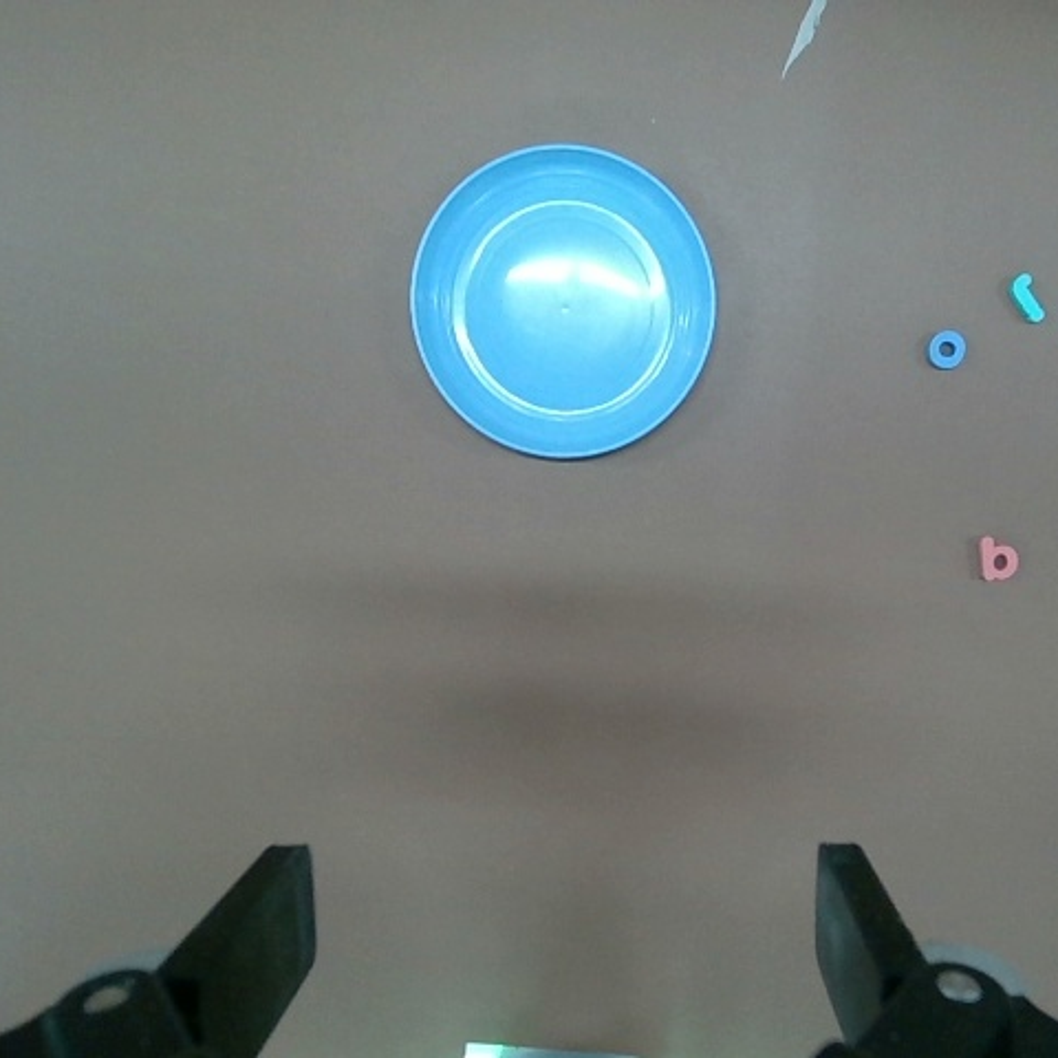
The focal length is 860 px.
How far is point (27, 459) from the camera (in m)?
0.592
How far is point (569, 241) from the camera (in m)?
0.562
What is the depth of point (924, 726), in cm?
62.6
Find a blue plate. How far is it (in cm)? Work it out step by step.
Position in the image: (563, 298)
Opposite edges: (563, 146), (563, 457)
Size in the image = 457 − 146 = 311 px
Real size ≈ 19.7 cm
Depth = focal length × real size / size in the image = 860 × 19.7 / 311 = 54.5 cm
